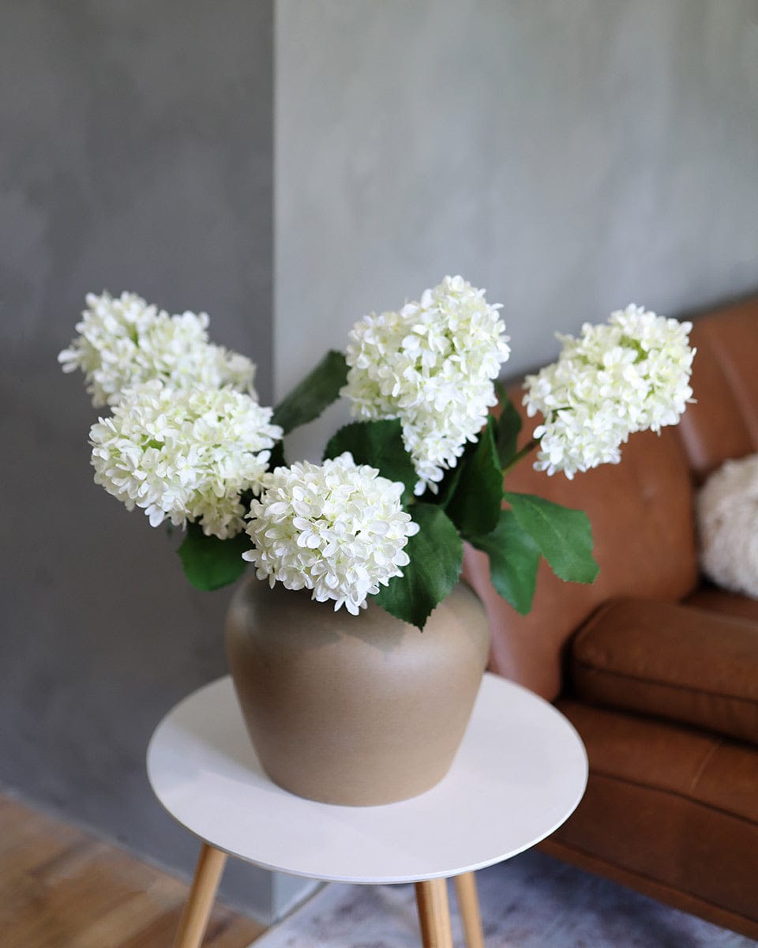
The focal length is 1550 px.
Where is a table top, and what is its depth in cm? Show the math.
Location: (374, 840)
Edge pixels: (158, 795), (583, 791)
Size in the image = √((583 − 158)² + (795 − 791)²) = 425 px
Real size ≈ 37.7 cm
Distance = focal length × real size ÷ size in the image = 1550 × 37.7 ÷ 425 = 137.5 cm
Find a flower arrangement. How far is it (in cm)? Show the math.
Location: (376, 457)
Edge pixels: (91, 447), (679, 414)
Size in the image = √((679 − 91)² + (447 − 414)²) = 589 px
Real size ≈ 48.1 cm
Distance = focal length × real size ÷ size in the image = 1550 × 48.1 ÷ 589 = 126.6 cm
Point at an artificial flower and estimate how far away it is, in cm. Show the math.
Location: (430, 371)
Edge pixels: (415, 491), (449, 276)
Size in the image = √((449 − 415)² + (491 − 276)²) = 218 px
Real size ≈ 17.2 cm
Distance = focal length × real size ÷ size in the image = 1550 × 17.2 ÷ 218 = 122.3 cm
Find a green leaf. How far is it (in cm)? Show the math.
Location: (425, 568)
Edge pixels: (404, 621), (444, 513)
Size in the image = √((444 − 404)² + (621 − 513)²) = 115 px
Real size ≈ 9.3 cm
Distance = focal length × real size ÷ size in the image = 1550 × 9.3 ÷ 115 = 125.3 cm
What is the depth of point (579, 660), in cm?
177.6
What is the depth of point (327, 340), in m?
1.705
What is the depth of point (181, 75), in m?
1.629
